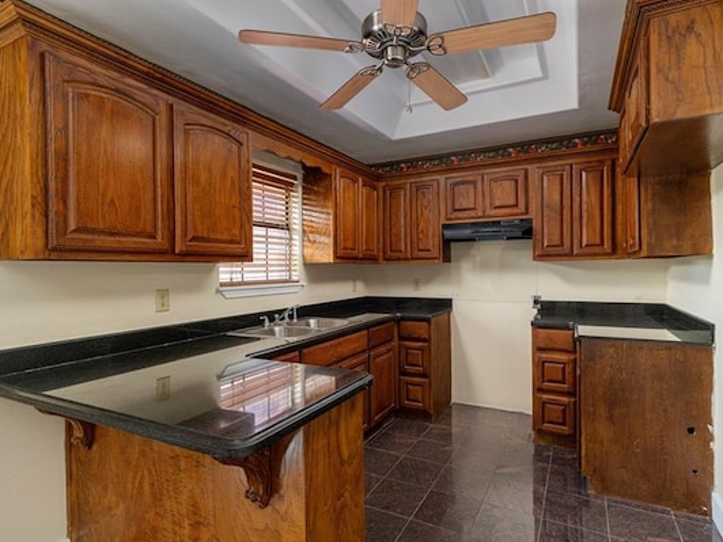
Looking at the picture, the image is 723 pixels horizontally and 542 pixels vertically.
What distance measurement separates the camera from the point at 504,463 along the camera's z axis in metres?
2.59

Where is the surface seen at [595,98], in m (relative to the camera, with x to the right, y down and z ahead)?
(1.45, -1.07, 2.31)

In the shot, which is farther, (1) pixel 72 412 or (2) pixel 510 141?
(2) pixel 510 141

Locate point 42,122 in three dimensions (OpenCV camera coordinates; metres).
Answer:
(-1.18, -0.55, 1.50)

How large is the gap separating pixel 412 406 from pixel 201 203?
2371 mm

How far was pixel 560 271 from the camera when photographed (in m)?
3.33

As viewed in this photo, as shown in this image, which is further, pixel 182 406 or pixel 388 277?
pixel 388 277

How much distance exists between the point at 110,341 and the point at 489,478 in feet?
7.49

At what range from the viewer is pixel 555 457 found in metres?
2.67

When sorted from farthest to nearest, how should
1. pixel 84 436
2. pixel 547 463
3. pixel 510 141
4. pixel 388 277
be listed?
pixel 388 277 > pixel 510 141 > pixel 547 463 > pixel 84 436

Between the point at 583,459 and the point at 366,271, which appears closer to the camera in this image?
the point at 583,459

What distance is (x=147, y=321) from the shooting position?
2.15 m

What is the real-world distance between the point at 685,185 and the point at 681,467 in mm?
1571

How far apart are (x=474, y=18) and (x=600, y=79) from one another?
0.78 meters

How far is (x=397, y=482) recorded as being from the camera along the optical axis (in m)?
2.42

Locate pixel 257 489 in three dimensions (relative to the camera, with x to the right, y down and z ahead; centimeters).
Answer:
(-31, 67, 121)

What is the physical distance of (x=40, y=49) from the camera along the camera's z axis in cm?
149

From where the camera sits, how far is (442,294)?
12.7ft

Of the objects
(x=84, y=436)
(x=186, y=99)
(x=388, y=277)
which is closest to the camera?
(x=84, y=436)

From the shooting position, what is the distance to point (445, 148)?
3.38m

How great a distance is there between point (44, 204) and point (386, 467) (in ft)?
7.67

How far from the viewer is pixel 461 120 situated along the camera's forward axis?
2.81m

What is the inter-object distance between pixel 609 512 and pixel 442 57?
278cm
